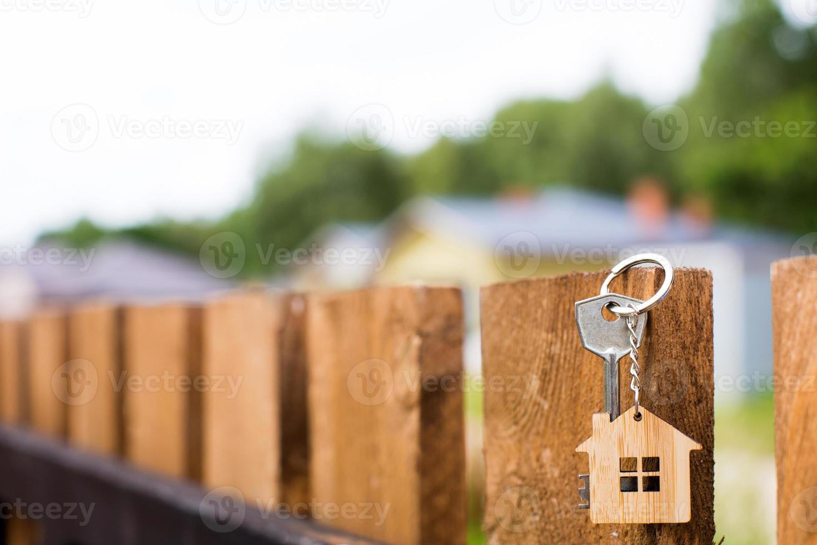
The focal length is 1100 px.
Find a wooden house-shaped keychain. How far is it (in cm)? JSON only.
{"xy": [634, 433], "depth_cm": 37.2}
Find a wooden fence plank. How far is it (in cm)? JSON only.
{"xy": [243, 395], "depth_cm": 62.1}
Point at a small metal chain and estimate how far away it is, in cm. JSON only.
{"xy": [634, 355], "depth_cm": 38.2}
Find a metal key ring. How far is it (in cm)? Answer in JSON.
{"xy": [651, 299], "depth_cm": 37.7}
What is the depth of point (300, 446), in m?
0.59
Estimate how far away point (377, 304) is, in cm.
52.2
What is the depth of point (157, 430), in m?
0.72
